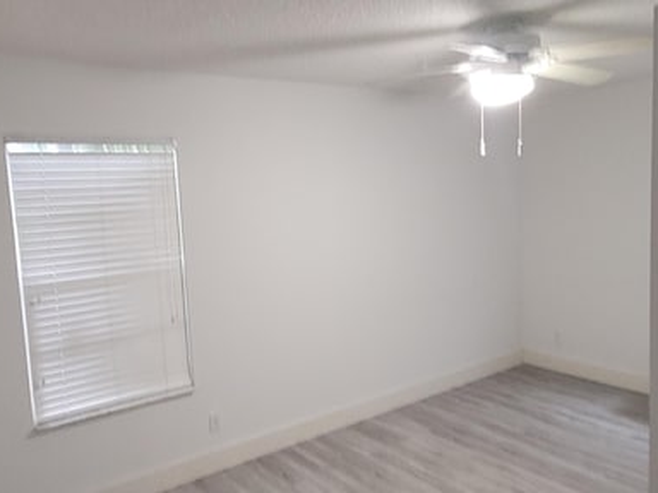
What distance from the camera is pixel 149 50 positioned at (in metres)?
2.52

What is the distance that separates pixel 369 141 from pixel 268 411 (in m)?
1.84

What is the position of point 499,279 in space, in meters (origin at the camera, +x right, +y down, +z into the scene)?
(1.41, 0.28, 4.85)

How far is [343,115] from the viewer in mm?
3655

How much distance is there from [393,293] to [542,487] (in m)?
1.54

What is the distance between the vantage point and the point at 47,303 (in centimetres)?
267

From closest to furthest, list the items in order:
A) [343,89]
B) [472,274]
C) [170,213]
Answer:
[170,213], [343,89], [472,274]

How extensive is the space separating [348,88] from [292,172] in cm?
69

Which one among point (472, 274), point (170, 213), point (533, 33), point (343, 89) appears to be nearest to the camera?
point (533, 33)

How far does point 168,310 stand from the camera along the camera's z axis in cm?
305

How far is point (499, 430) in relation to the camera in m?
3.70

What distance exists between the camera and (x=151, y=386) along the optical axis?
302 cm

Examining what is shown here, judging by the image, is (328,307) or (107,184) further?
(328,307)

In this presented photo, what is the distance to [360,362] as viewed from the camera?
3.93 m

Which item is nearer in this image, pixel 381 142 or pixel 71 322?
pixel 71 322

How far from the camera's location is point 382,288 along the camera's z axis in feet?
13.1

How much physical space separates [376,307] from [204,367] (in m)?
1.31

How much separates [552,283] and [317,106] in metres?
2.56

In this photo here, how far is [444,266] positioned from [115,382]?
254 cm

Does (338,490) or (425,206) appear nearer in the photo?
(338,490)

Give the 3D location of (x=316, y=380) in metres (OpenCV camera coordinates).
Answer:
(-0.08, 0.86, 3.68)

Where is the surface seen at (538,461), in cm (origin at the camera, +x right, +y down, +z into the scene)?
(117, 120, 328)

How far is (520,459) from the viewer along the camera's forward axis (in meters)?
3.31
